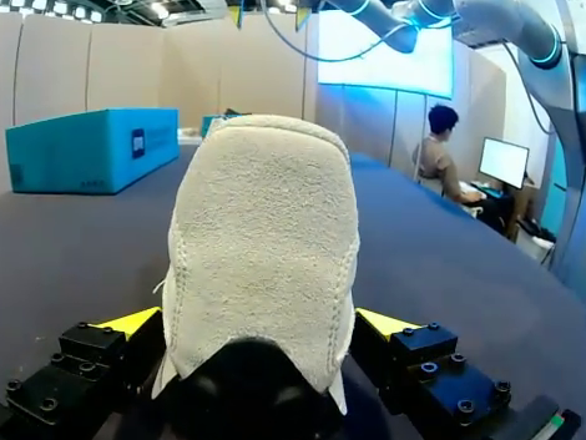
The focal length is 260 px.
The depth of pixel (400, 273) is 231 mm.
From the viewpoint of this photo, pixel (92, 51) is 1464 mm away.
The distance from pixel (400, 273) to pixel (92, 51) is 2692 mm.
